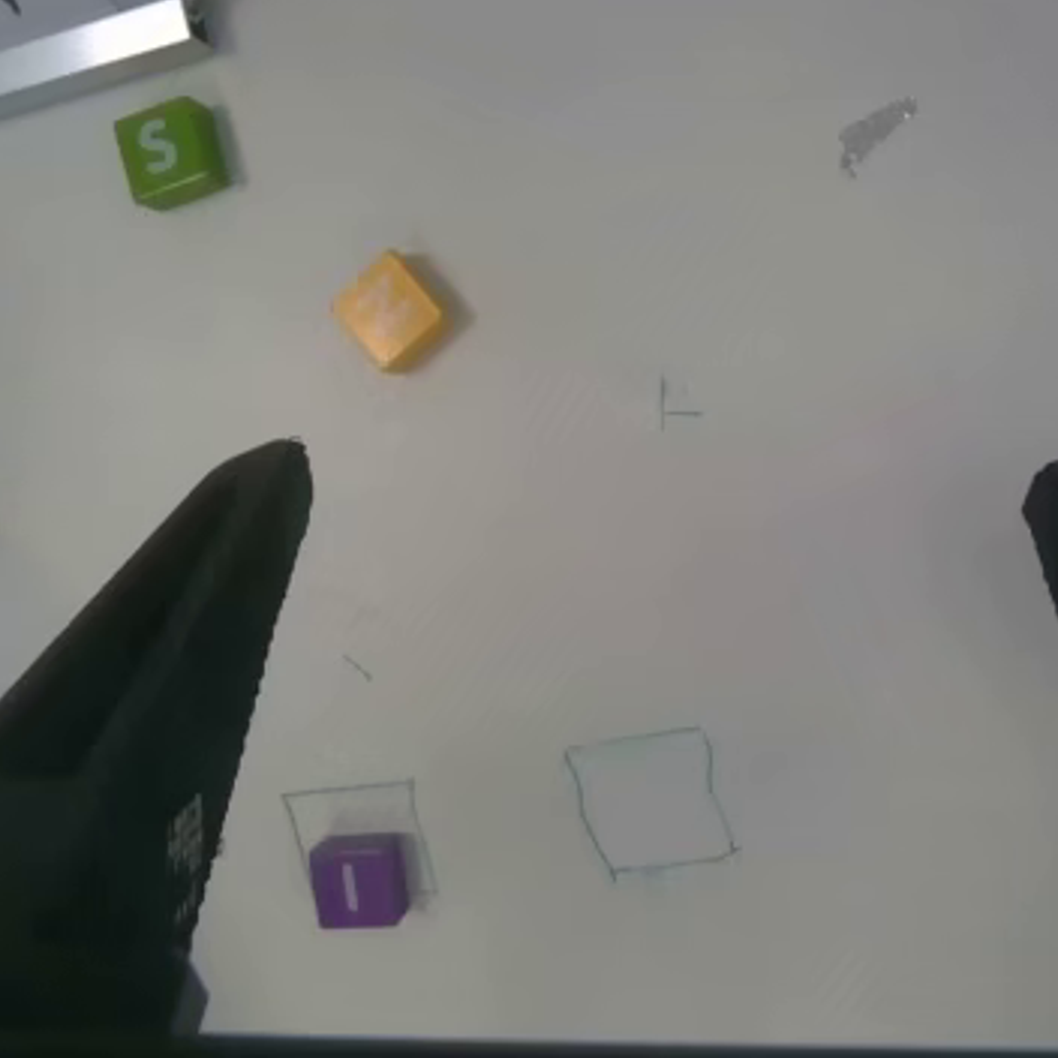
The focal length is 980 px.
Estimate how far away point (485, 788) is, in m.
0.350
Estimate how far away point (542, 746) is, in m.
0.345
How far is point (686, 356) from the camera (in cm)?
32.4
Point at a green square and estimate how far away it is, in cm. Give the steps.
Location: (166, 136)
Edges: (126, 169), (218, 139)
Apparent size = √((218 − 126)² + (169 − 139)²) = 97 px
Physical size ≈ 3.3 cm
Distance = focal length × physical size ÷ apparent size = 980 × 3.3 ÷ 97 = 33.3 cm
